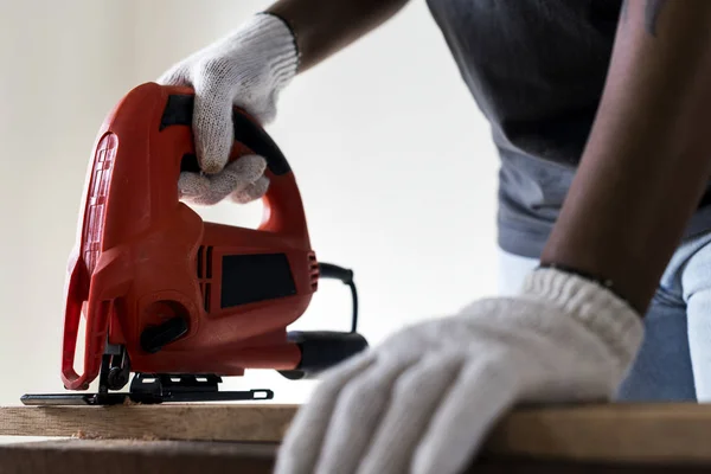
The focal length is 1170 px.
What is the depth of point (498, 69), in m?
0.852
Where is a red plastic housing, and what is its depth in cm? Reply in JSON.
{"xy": [173, 256], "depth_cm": 78.8}
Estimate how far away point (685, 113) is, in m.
0.562
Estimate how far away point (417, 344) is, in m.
0.512
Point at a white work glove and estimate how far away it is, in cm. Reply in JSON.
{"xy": [230, 87], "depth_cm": 83.7}
